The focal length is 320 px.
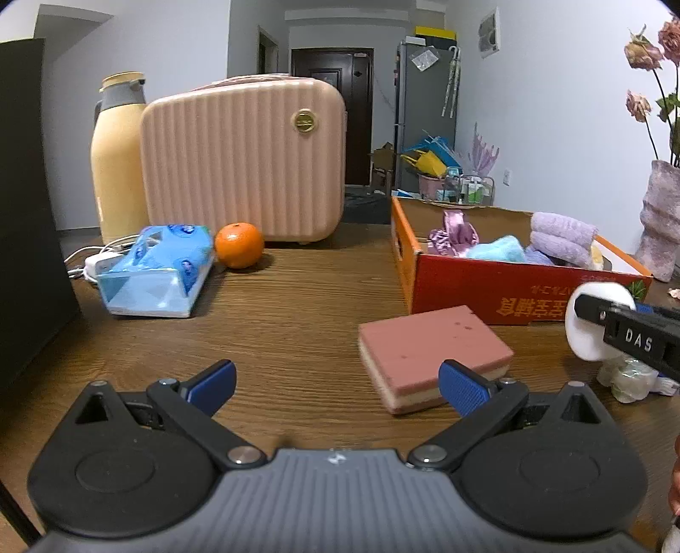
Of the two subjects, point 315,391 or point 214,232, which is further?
point 214,232

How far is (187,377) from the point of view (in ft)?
0.73

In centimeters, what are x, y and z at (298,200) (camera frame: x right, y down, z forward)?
(-5.3, -11.4, 41.9)

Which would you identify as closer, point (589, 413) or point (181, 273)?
point (589, 413)

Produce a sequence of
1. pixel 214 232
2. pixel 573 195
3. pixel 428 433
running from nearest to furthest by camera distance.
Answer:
pixel 428 433 < pixel 214 232 < pixel 573 195

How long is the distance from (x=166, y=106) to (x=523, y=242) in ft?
1.97

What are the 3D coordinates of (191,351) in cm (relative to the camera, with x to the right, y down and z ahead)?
(-12.8, 5.8, 25.2)

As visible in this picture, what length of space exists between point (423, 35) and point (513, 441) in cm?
339.3

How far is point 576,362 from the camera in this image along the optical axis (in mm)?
234

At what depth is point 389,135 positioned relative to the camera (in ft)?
14.19

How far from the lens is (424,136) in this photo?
2.68 meters

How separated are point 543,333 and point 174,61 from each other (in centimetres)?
309.3

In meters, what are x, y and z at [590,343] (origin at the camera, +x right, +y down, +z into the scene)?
(0.196, 0.046, 0.186)

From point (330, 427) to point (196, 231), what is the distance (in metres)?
0.28

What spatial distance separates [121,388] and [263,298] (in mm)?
176

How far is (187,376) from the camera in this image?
0.738 feet

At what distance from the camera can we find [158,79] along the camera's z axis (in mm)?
2062

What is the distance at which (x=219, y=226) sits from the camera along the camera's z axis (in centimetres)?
44.0

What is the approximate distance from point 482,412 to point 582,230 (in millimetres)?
343

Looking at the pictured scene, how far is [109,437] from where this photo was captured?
0.176 feet

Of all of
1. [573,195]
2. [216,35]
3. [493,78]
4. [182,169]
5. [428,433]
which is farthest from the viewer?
[216,35]

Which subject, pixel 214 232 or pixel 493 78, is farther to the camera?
pixel 493 78

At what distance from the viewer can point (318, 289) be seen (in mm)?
354
